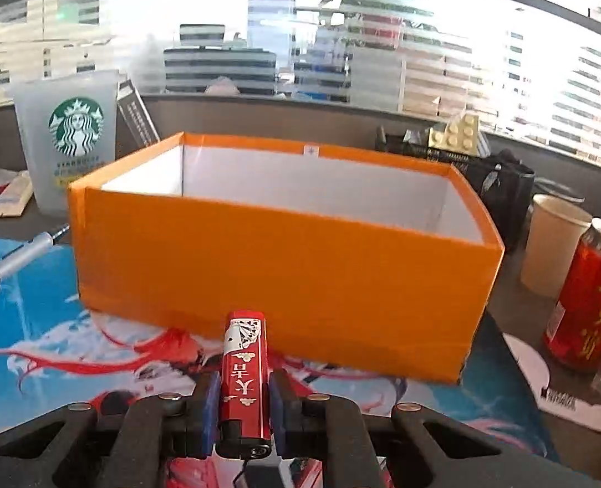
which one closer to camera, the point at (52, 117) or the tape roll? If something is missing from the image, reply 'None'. None
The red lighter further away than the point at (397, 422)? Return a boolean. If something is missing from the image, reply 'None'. True
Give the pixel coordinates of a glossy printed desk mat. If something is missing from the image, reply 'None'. (23, 345)
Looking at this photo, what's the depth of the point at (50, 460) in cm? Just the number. 5.6
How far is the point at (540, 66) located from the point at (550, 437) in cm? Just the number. 49.4
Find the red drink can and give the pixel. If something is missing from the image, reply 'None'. (594, 295)
